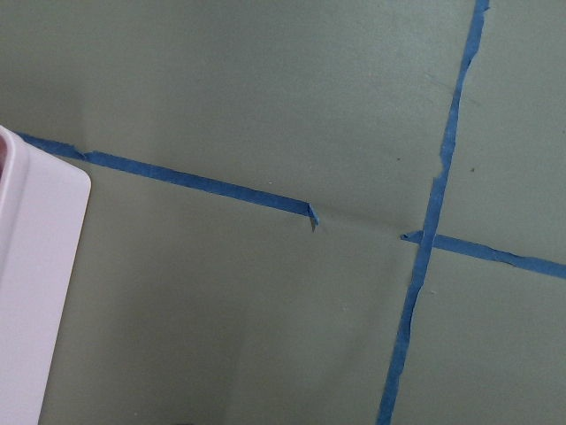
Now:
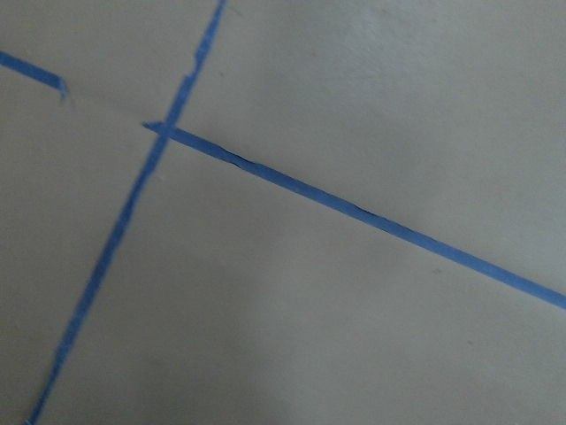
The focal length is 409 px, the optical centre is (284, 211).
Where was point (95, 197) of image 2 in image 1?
[367, 324]
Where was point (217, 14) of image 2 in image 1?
[454, 109]
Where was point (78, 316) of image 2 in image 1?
out of view
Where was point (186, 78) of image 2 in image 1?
[435, 181]
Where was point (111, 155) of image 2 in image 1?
[375, 276]
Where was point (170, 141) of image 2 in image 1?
[433, 250]
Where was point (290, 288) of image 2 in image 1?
out of view
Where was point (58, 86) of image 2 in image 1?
[307, 212]
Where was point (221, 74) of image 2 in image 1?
[472, 170]
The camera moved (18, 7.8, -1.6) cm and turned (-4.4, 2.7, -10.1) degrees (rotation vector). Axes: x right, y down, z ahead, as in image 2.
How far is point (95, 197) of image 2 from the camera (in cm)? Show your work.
Match in image 1: (367, 324)
Lens distortion: small
Corrected for the turn = (367, 324) rotated by (4.4, -2.7, 10.1) degrees = (328, 301)
Shift in x = 328 - 95 = 233 px
Pixels from centre = 328 - 284 = 44 px
Depth = (focal length × move right - pixels from centre × move ahead) / shift = (409 × 18 - 44 × (-1.6)) / 233 = (7362 - (-70.4)) / 233 = 7432.4 / 233 = 31.9 cm
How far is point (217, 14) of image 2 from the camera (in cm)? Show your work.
Match in image 1: (454, 109)
Lens distortion: small
Corrected for the turn = (454, 109) rotated by (4.4, -2.7, 10.1) degrees = (453, 107)
Shift in x = 453 - 217 = 236 px
Pixels from centre = 453 - 284 = 169 px
Depth = (focal length × move right - pixels from centre × move ahead) / shift = (409 × 18 - 169 × (-1.6)) / 236 = (7362 - (-270.4)) / 236 = 7632.4 / 236 = 32.3 cm
